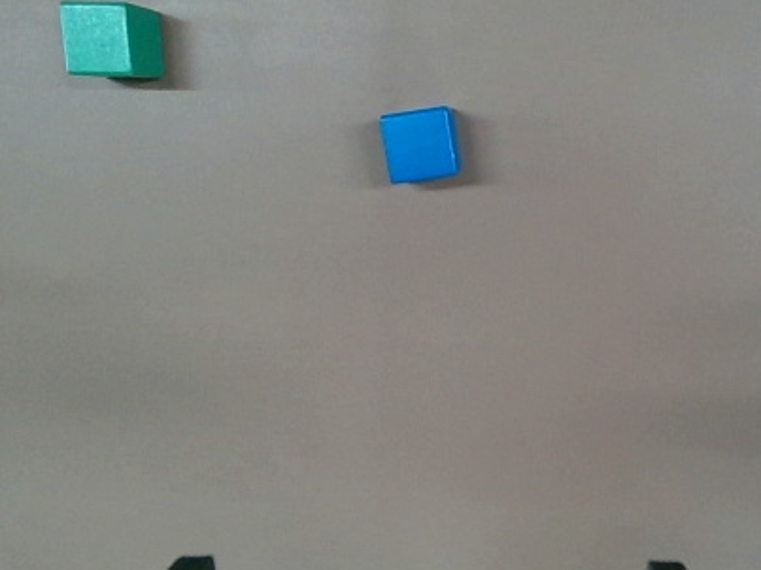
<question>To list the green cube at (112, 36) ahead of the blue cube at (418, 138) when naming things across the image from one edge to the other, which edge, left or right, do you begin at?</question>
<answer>Left</answer>
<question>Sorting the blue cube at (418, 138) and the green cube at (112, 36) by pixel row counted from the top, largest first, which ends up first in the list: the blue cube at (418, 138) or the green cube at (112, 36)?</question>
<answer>The blue cube</answer>
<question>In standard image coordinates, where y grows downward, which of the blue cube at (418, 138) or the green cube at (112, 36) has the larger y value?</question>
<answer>The blue cube</answer>
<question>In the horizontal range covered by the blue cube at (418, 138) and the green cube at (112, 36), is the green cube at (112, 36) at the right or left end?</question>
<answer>Left</answer>
